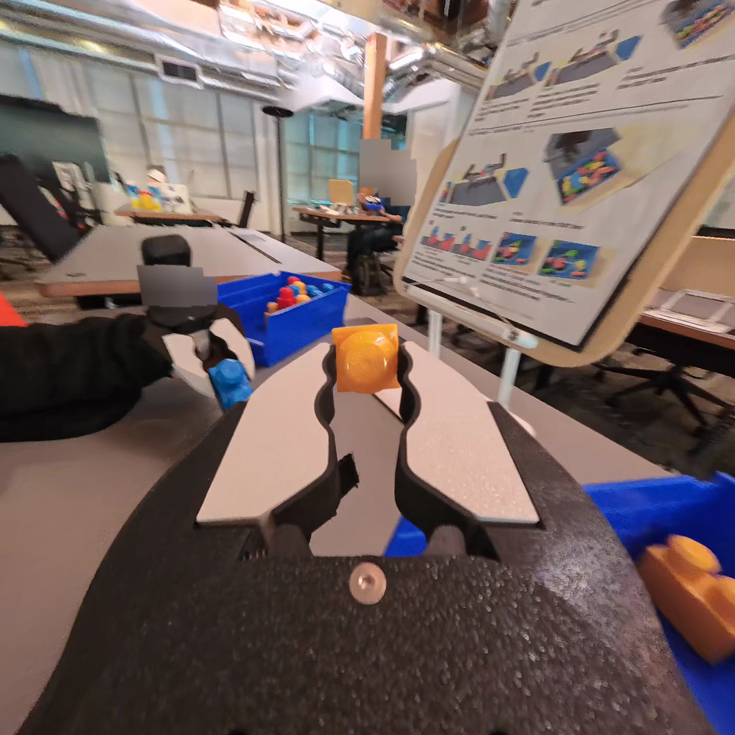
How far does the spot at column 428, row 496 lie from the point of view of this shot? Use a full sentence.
The spot at column 428, row 496 has a depth from the camera of 2.7 inches.
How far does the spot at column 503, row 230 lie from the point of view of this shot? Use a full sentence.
The spot at column 503, row 230 has a depth from the camera of 14.3 inches.
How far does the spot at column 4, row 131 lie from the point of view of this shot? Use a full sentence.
The spot at column 4, row 131 has a depth from the camera of 154.0 inches.
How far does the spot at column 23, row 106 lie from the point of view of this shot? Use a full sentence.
The spot at column 23, row 106 has a depth from the camera of 155.4 inches.
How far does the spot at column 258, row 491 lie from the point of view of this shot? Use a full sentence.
The spot at column 258, row 491 has a depth from the camera of 2.7 inches.
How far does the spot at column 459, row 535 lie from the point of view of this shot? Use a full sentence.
The spot at column 459, row 535 has a depth from the camera of 2.3 inches.
